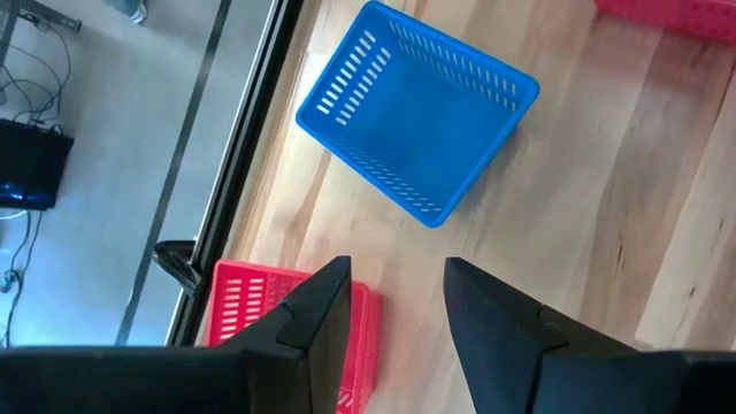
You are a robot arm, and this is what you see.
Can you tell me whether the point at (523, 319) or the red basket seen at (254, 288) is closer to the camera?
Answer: point at (523, 319)
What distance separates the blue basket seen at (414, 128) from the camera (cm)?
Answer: 31.9
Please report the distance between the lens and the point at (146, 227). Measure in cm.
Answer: 177.8
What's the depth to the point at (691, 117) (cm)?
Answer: 23.7
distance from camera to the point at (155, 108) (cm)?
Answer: 184.1
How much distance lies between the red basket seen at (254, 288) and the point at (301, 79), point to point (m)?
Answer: 0.214
